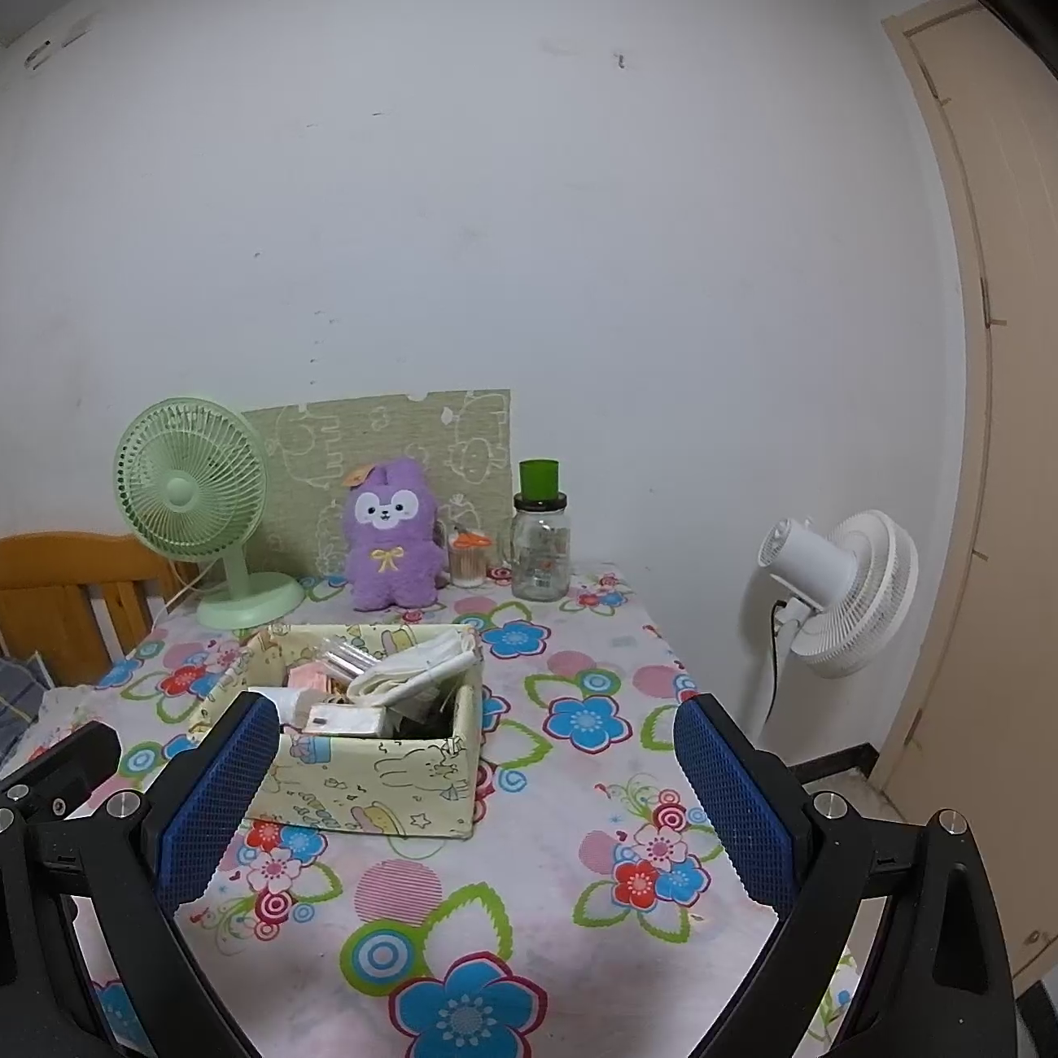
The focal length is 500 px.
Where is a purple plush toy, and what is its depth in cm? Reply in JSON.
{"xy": [395, 560], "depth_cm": 66.9}
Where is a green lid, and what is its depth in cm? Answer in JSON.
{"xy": [540, 475], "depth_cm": 63.5}
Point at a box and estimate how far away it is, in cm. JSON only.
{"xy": [408, 788], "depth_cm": 29.4}
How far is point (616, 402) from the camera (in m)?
0.732
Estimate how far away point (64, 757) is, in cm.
9.8
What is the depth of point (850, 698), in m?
0.975
